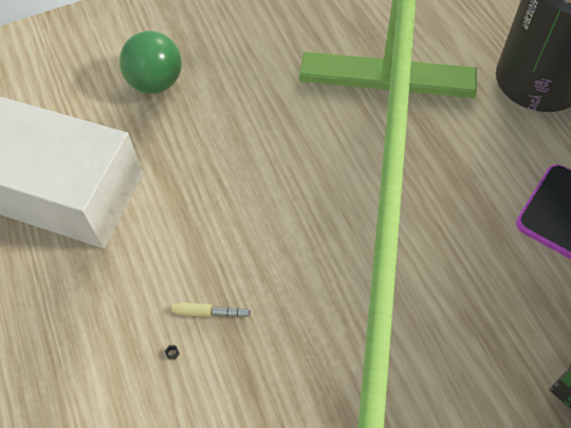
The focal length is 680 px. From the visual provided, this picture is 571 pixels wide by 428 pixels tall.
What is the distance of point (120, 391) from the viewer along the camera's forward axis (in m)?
0.499

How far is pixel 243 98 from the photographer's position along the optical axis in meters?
0.628

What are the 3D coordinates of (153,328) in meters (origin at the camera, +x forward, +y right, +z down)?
(0.522, -0.101, 0.087)

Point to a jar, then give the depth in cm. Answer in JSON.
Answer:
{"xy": [569, 18], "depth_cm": 51.1}

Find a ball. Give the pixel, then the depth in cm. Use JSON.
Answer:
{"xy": [150, 61], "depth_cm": 58.7}

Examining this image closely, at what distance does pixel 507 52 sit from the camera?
23.28 inches

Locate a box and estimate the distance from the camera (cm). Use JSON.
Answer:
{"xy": [32, 165], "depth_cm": 52.1}

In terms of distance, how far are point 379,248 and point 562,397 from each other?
235 millimetres

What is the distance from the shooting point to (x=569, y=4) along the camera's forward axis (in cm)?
50.7

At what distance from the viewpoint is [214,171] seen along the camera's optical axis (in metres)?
0.590

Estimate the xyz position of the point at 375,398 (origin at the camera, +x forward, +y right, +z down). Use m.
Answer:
(0.303, 0.039, 0.081)

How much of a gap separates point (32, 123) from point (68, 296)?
0.142m

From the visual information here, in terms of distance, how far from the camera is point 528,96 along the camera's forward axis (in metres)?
0.595

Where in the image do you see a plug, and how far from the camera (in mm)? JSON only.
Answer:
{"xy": [208, 310], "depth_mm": 518}

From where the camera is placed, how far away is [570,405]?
484mm

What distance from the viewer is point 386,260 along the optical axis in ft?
1.098
